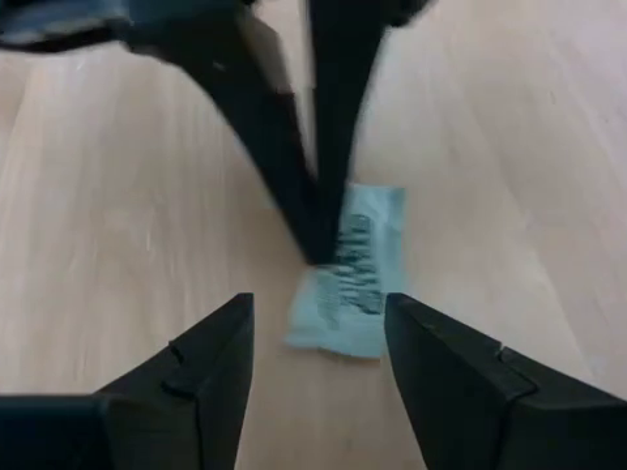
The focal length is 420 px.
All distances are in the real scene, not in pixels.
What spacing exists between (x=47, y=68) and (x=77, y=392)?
0.161 meters

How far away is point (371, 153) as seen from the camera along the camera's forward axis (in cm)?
15.5

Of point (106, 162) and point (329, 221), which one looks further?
point (106, 162)

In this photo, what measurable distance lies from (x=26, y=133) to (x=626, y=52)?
24.5 centimetres

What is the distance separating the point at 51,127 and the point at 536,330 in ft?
0.648

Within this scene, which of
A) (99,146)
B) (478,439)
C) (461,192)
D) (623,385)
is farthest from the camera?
(99,146)

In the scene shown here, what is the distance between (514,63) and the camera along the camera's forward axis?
17.2cm

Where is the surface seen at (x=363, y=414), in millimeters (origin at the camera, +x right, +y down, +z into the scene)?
(13, 48, 113)

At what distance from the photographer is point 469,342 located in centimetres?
7.8

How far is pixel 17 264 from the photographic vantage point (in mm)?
142

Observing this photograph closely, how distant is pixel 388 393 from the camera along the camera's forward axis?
4.54 inches

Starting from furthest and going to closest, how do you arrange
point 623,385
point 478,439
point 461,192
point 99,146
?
point 99,146, point 461,192, point 623,385, point 478,439

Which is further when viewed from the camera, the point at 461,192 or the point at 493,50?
the point at 493,50

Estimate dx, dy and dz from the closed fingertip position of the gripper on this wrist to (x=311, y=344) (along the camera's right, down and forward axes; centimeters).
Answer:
(-0.2, 1.3, 1.4)

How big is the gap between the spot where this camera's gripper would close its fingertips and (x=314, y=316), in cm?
1.8

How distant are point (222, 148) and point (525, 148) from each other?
109mm

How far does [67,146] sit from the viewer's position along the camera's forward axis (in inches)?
6.62

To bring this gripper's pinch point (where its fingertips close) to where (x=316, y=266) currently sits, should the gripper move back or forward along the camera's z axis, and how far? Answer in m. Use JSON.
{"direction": "forward", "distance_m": 0.025}

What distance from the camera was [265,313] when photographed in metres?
0.128

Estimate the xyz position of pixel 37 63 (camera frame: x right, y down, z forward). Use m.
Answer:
(-0.137, -0.085, 0.198)

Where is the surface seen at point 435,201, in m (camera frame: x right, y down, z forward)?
(0.040, -0.011, 0.144)

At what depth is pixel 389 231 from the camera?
13.8cm

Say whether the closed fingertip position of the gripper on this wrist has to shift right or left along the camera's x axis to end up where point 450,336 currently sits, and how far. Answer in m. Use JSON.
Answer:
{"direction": "right", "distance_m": 0.024}

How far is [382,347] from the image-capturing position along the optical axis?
12.0 centimetres

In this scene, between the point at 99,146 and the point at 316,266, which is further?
the point at 99,146

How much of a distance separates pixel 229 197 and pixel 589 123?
129 millimetres

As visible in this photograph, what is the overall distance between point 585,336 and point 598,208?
4.3cm
